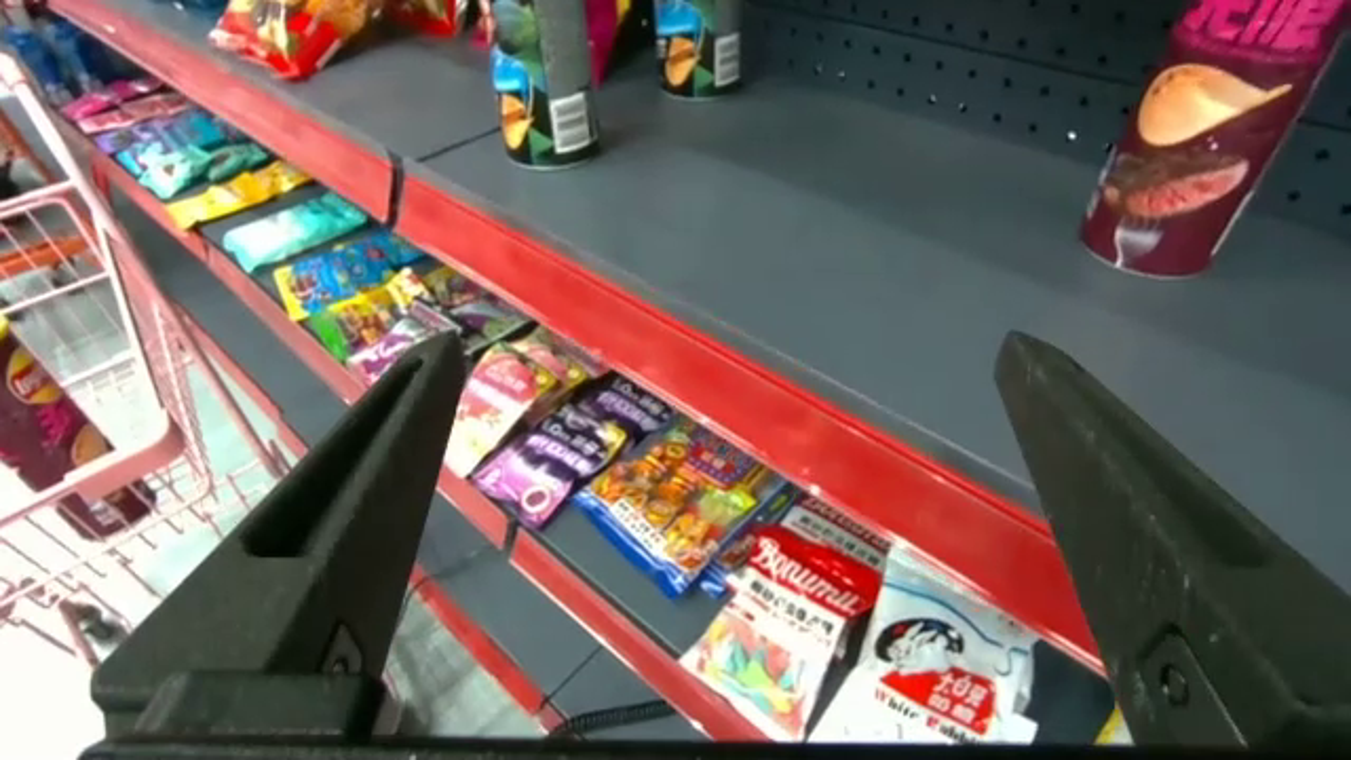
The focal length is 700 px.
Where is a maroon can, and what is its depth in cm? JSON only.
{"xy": [1172, 148], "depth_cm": 31.1}
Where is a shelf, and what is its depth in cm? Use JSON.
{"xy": [845, 254], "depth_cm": 36.6}
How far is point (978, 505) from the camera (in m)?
0.25
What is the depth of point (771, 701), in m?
0.58
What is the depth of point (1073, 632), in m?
0.24
